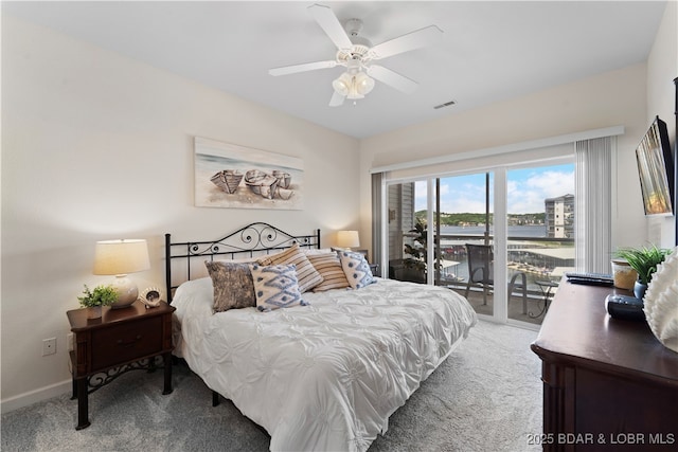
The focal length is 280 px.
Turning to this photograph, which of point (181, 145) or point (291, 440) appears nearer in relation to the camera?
point (291, 440)

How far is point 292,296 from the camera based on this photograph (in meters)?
2.24

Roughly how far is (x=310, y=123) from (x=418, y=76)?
5.42 feet

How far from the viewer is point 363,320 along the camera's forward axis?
6.27 feet

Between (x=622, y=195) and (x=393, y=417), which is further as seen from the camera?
(x=622, y=195)

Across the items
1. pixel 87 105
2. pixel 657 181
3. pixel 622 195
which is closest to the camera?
pixel 657 181

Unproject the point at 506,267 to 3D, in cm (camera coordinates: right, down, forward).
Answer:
(209, 52, 355)

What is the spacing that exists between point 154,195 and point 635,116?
450cm

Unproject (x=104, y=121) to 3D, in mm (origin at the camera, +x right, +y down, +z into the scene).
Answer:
(-1920, -858, 2332)

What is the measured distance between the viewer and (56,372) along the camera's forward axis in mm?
2145

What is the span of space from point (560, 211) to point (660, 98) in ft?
4.37

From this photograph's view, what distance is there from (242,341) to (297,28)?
86.2 inches

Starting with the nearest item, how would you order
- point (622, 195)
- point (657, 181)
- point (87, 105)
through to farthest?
1. point (657, 181)
2. point (87, 105)
3. point (622, 195)

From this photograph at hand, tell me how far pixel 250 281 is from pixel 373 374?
125 centimetres

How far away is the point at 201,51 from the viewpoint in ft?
7.78

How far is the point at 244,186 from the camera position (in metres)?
3.17

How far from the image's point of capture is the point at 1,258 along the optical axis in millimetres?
1929

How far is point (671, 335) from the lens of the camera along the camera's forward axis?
2.84ft

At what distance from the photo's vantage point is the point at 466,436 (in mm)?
1718

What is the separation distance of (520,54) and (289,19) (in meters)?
1.95

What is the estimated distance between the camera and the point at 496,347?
287 centimetres

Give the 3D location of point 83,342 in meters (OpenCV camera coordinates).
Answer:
(-1.62, 0.74, 1.80)

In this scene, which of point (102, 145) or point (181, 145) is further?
point (181, 145)
